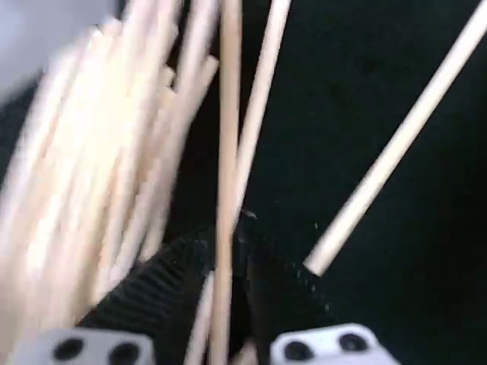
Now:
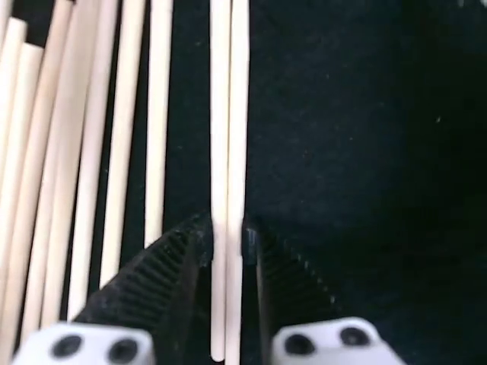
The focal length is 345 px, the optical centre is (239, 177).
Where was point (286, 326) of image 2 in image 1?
on the gripper
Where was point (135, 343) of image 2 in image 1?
on the gripper
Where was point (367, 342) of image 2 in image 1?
on the gripper
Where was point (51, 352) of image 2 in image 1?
on the gripper
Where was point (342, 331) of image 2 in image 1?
on the gripper
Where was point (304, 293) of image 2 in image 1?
on the gripper
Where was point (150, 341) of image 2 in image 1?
on the gripper
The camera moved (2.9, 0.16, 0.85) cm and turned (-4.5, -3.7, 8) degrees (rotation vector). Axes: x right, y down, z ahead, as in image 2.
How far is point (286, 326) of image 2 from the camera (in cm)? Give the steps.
Match in image 1: it moves with the camera, so can't triangulate
Depth by eye ~ 8.1 cm
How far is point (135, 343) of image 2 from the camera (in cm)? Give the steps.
Match in image 1: it moves with the camera, so can't triangulate
Depth by eye ~ 7.5 cm
